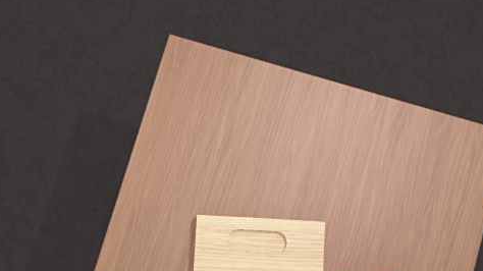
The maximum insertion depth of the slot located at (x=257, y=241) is 1.1 cm.
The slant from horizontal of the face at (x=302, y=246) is 0 degrees.
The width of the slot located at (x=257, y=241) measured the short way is 3.8 cm.
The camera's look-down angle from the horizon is 81 degrees.
